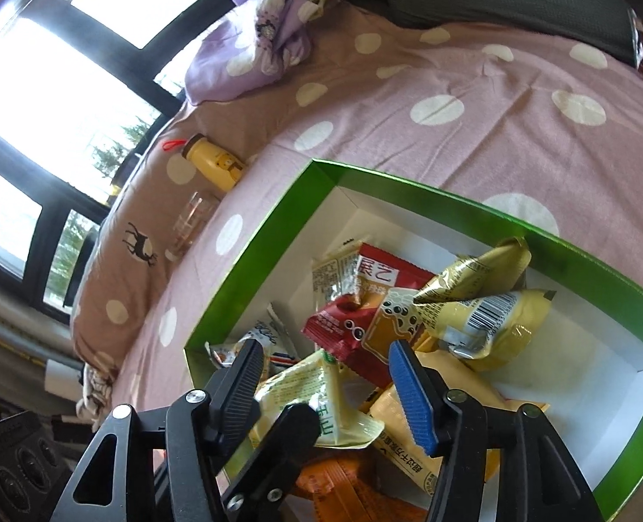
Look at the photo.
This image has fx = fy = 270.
The actual distance between point (475, 350) and point (457, 198) is close to 7.1 centimetres.
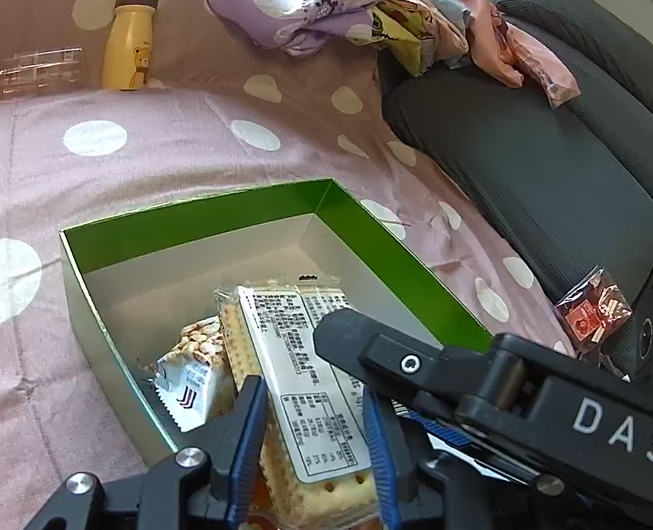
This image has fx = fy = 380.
The actual distance between point (402, 248) and point (281, 47) is close to 44.0 centimetres.
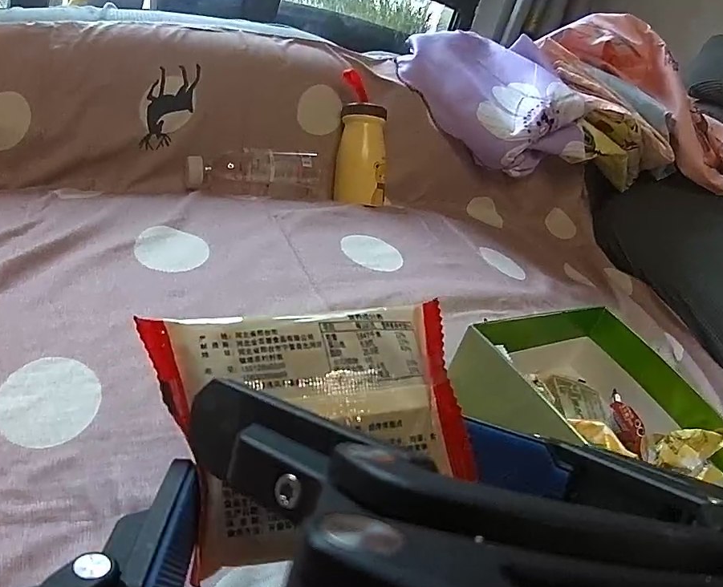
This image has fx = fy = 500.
The actual distance between point (157, 287) and point (62, 236) is close to 10.6 centimetres.
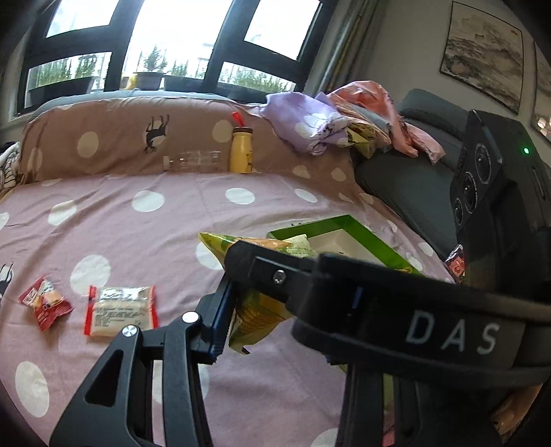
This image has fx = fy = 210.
The actual distance between point (418, 149) and point (384, 261) is close to 70.1 centimetres.
